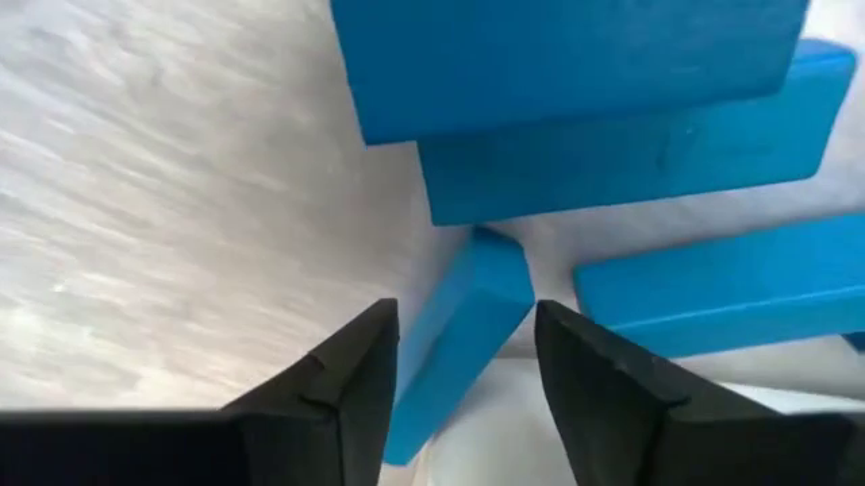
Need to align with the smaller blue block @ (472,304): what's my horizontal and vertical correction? Left 0.2 cm, up 1.0 cm
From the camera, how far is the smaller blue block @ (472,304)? 9.5 cm
